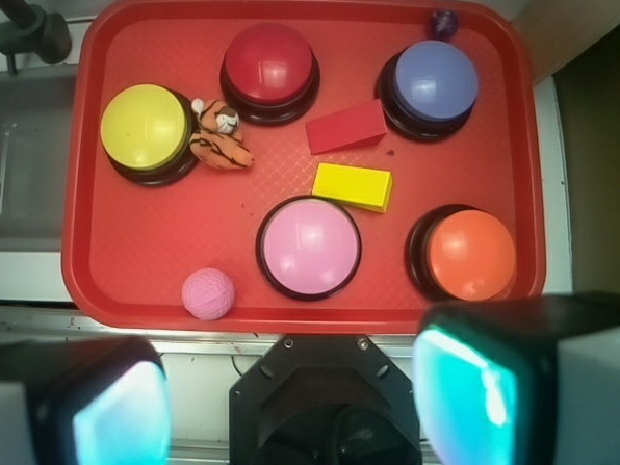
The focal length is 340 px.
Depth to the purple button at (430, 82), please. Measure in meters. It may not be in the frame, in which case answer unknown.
around 0.278 m
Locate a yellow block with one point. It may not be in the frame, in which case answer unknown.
(353, 186)
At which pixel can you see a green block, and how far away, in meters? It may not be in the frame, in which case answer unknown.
unknown
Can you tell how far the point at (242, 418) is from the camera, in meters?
around 0.254 m
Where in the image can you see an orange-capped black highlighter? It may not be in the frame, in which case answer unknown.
unknown
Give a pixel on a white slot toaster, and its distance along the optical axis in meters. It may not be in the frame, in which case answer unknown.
unknown
